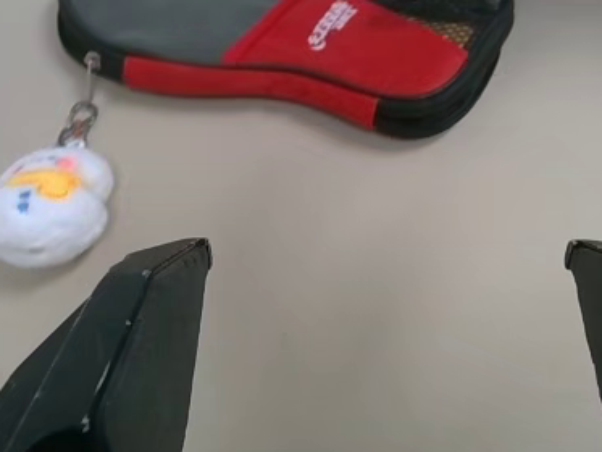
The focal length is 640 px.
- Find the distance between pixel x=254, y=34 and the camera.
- 0.316 m.
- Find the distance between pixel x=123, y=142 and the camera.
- 0.307 m.
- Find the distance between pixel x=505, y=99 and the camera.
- 0.302 m.
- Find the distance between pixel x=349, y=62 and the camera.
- 0.299 m.
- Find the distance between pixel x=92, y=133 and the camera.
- 0.313 m.
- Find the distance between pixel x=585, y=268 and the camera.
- 0.098 m.
